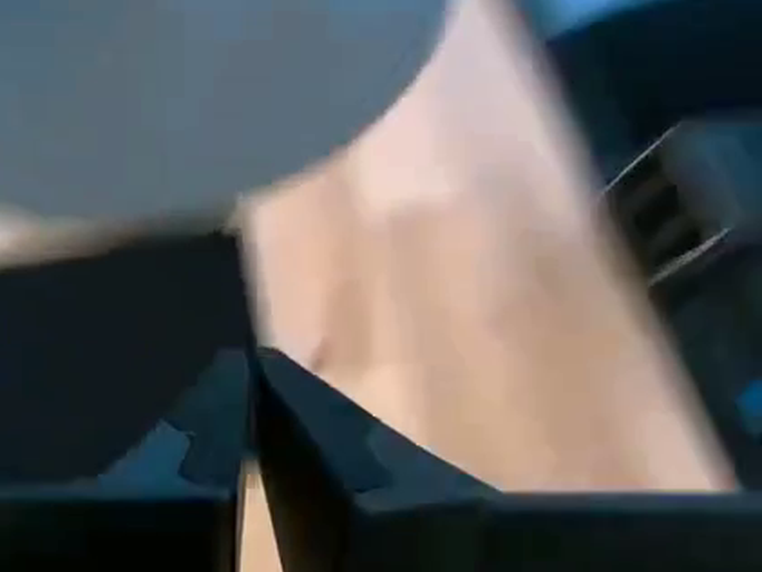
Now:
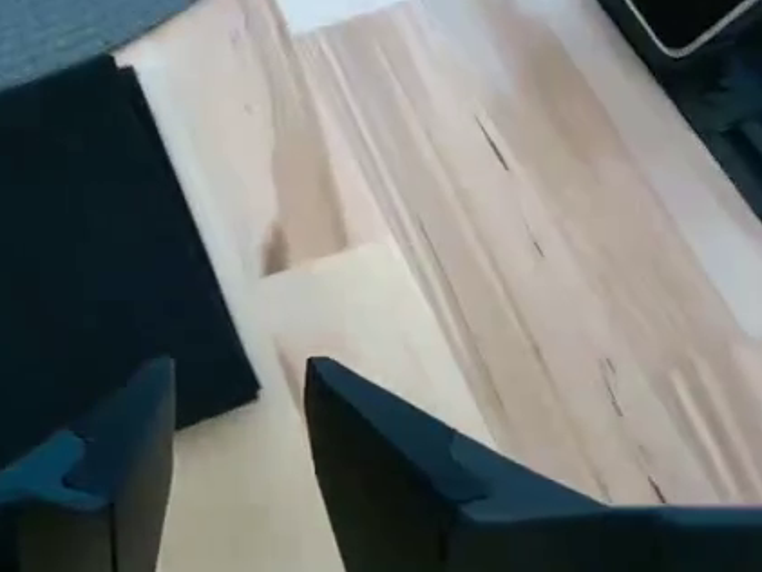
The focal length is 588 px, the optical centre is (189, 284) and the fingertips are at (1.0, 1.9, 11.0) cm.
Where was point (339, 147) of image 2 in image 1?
[382, 299]
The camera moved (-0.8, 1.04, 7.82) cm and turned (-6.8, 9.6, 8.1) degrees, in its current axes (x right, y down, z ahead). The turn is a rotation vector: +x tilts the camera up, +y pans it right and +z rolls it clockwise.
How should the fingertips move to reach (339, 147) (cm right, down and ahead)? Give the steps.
In image 1: (382, 299)
Lens distortion: small
With the camera's turn undone = (382, 299) rotated by (6.8, -9.6, -8.1) degrees = (274, 210)
Parallax in x = 274 - 339 = -65 px
Pixels from centre = 274 - 189 = 85 px
Depth = (focal length × move right - pixels from centre × move ahead) / parallax = (588 × (-0.8) - 85 × 7.82) / (-65) = (-470.4 - 664.7) / (-65) = -1135.1 / (-65) = 17.5 cm
Right of the camera = (x - centre x) × depth / focal length = (339 - 189) × 17.5 / 588 = 4.5 cm
Down from the camera = (y - centre y) × depth / focal length = (147 - 284) × 17.5 / 588 = -4.1 cm
From the fingertips = (right, down, depth) - fingertips = (4.5, -4.1, 17.5) - (1.0, 1.9, 11.0) = (3.5, -6.0, 6.5) cm
Would closing now pinch that exact spot? no
